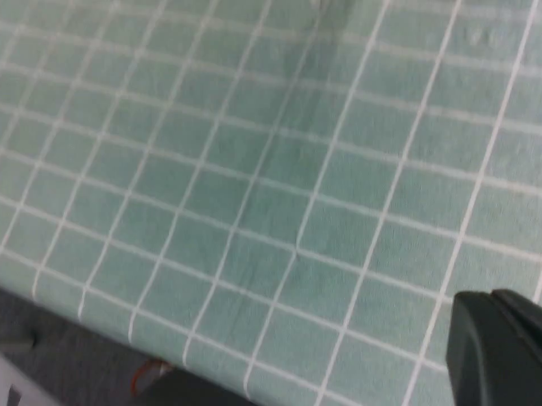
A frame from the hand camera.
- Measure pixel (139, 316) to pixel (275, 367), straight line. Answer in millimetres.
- 110 mm
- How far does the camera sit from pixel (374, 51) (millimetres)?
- 372 mm
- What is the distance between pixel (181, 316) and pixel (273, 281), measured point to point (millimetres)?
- 72 mm
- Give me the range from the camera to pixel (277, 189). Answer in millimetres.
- 362 mm
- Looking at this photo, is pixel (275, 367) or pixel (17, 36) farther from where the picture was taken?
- Pixel (17, 36)
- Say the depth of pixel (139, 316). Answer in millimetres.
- 374 mm
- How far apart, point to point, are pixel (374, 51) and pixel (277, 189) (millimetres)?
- 123 mm
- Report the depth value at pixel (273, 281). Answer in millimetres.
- 345 mm
